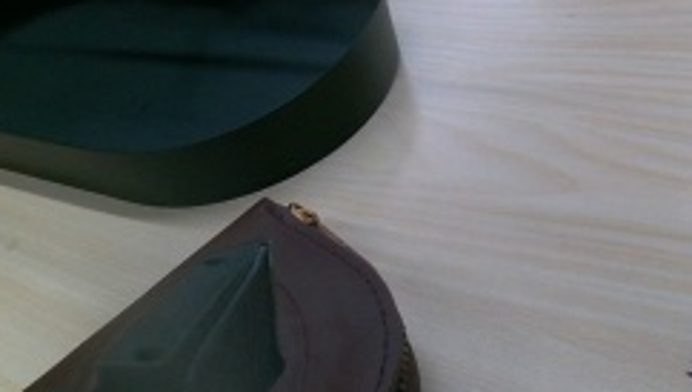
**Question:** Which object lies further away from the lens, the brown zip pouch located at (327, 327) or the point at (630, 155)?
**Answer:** the point at (630, 155)

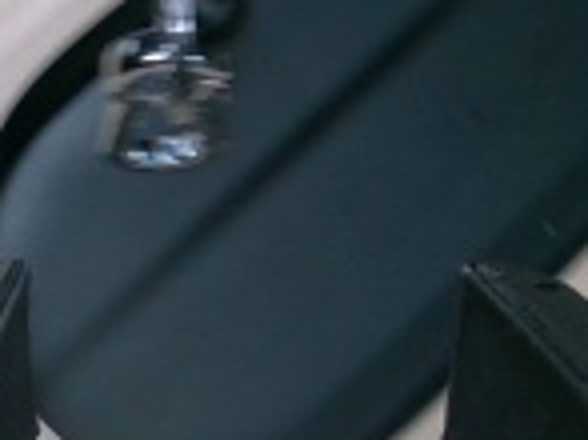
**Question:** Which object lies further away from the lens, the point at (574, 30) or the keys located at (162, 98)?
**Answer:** the point at (574, 30)

